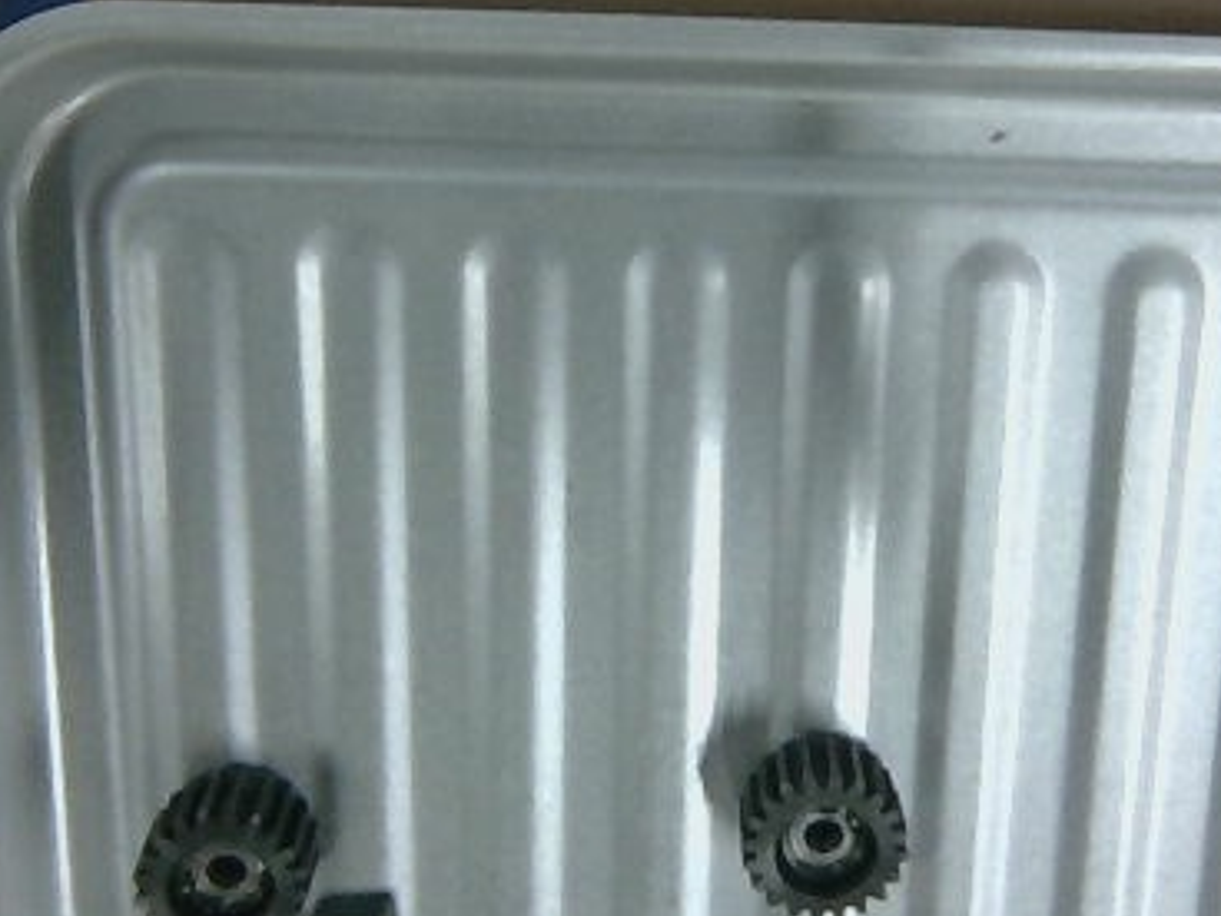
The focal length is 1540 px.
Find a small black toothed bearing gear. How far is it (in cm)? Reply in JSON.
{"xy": [824, 834], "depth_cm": 19.9}
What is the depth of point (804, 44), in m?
0.175
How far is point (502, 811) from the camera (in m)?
0.206
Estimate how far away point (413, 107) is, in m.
0.185
